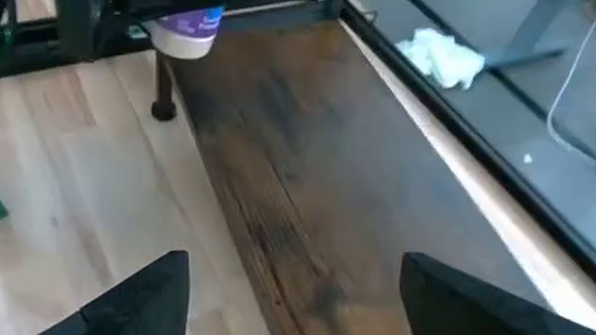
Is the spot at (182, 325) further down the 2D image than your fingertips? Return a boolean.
True
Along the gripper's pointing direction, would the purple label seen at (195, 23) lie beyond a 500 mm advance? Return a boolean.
False
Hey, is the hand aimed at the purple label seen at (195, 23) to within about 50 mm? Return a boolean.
False
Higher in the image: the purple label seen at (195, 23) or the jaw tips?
The purple label seen at (195, 23)
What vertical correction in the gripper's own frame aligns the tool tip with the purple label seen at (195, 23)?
Up: 49 mm
